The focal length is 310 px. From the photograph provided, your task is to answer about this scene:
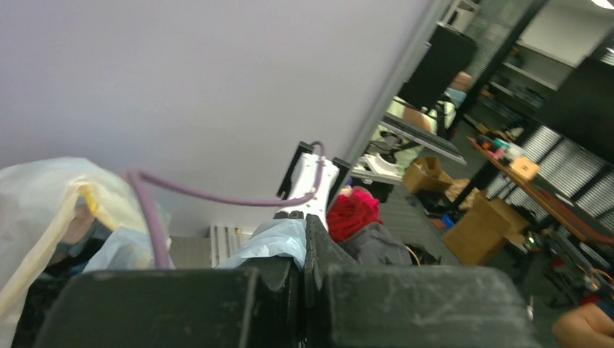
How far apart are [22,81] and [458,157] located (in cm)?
105.1

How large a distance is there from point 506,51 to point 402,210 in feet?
8.525

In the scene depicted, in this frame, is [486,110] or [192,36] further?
[486,110]

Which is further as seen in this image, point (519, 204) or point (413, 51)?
point (519, 204)

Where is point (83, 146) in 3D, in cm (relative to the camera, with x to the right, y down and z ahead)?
(-46.0, -5.7, 64.2)

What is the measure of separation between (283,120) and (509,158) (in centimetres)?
242.5

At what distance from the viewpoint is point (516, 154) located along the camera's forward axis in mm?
2464

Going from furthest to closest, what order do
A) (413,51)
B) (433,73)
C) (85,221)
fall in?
(433,73), (413,51), (85,221)

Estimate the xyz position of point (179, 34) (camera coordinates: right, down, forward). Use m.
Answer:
(-0.230, -0.253, 0.566)

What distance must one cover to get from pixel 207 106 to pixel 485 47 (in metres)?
4.479

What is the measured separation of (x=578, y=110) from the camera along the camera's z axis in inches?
111.72

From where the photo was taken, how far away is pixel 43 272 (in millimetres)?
539

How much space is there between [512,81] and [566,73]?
590 mm

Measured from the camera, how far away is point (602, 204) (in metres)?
2.648

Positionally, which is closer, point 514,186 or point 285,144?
point 285,144

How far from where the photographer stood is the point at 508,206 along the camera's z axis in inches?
103.25

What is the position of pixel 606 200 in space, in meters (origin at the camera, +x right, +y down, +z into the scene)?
(2.538, 0.222, 2.633)

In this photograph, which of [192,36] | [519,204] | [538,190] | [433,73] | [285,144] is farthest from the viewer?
[519,204]

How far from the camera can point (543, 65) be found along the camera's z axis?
12.029 ft

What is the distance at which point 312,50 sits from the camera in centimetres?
64.9

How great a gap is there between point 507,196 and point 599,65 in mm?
1393

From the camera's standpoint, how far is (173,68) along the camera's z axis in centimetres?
59.8

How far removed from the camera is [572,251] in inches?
34.02
